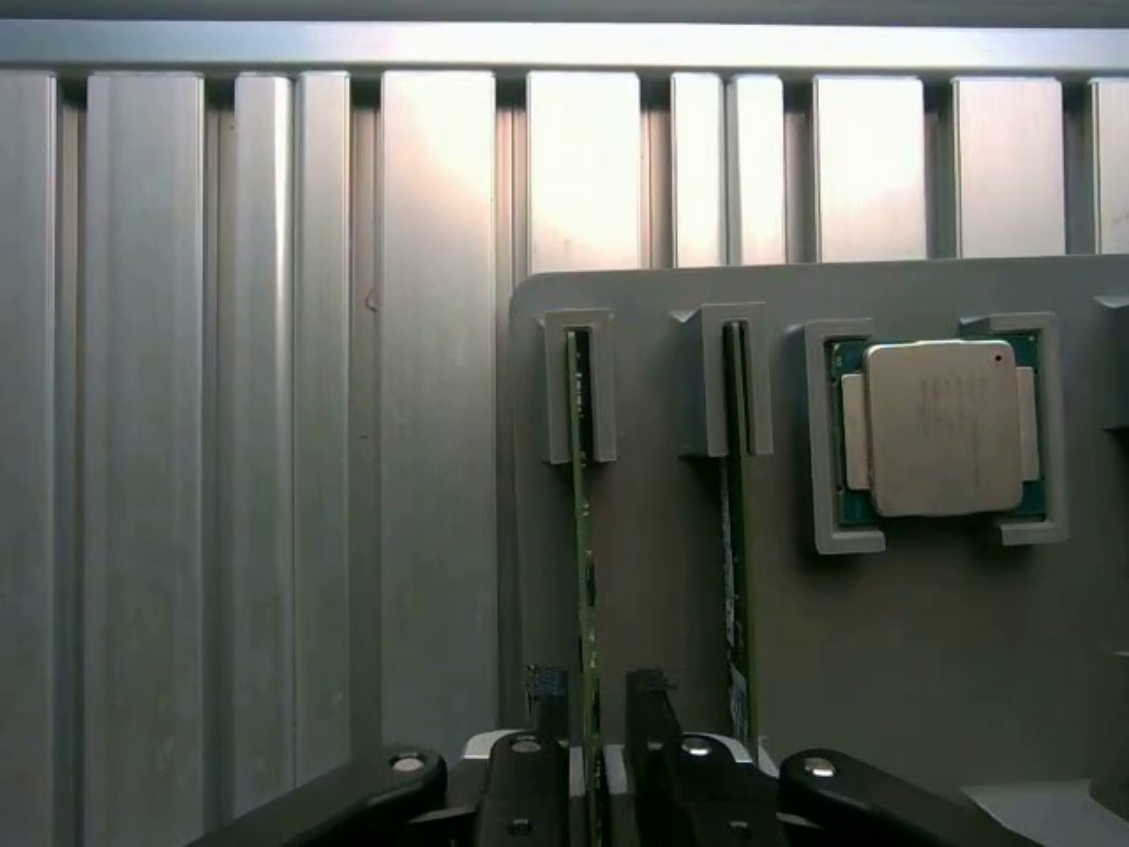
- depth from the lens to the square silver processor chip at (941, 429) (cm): 16.9
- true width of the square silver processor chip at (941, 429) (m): 0.039
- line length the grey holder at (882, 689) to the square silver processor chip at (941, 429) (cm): 7.0
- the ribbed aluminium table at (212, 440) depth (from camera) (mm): 186
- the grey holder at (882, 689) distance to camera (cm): 18.1
